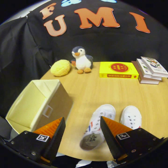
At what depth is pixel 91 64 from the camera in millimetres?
551

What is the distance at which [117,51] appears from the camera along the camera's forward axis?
0.618 m

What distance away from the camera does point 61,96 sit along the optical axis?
277mm

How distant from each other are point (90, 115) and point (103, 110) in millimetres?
86

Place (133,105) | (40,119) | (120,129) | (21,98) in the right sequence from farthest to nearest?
(133,105) > (21,98) > (40,119) > (120,129)

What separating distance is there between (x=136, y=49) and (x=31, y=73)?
1.280m

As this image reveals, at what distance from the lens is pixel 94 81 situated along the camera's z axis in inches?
18.85

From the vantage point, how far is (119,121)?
25.8 centimetres

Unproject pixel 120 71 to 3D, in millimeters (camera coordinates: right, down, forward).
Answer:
(235, -96, 445)

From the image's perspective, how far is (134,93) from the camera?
0.336 meters

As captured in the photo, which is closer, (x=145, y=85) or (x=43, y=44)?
(x=145, y=85)

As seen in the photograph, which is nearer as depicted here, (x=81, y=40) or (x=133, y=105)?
(x=133, y=105)

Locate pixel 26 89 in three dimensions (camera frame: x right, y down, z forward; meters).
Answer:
(-0.271, 0.028, 0.287)

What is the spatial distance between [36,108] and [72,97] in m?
0.219

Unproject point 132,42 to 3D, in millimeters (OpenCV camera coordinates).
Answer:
(433, -422, 475)

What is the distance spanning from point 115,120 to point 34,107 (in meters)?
0.401

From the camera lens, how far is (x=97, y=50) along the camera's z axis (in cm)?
69.7

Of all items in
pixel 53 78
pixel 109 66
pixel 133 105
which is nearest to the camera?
pixel 133 105

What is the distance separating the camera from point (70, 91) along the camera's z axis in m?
0.460

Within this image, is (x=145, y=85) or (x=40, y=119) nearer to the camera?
(x=40, y=119)

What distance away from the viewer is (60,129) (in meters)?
0.093

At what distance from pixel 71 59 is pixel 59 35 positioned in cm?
37.8

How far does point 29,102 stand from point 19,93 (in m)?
0.758
